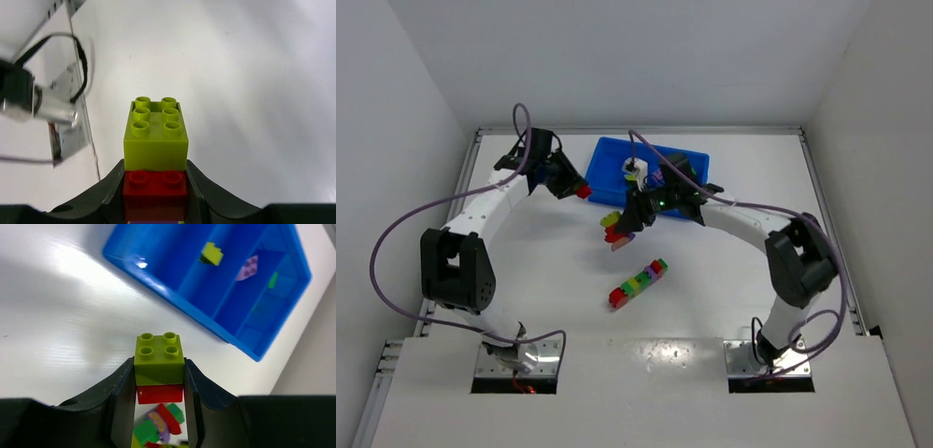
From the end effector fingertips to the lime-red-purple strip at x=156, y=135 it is 3.7 cm.
